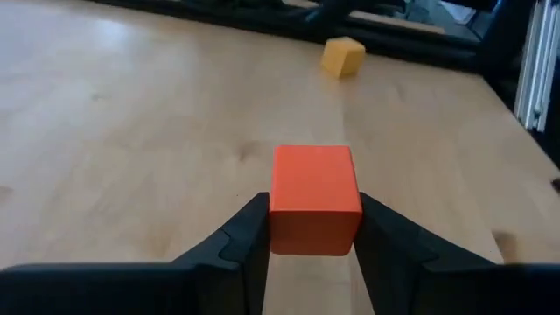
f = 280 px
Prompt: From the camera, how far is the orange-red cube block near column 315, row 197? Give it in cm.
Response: 9.0 cm.

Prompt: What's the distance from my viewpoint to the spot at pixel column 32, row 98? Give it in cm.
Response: 20.9 cm.

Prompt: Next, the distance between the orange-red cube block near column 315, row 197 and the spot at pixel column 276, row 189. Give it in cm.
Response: 1.3 cm.

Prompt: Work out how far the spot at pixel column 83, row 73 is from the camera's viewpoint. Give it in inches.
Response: 9.5 in.

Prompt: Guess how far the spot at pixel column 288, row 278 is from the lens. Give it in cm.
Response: 13.9 cm.

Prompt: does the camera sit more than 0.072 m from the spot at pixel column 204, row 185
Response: Yes.

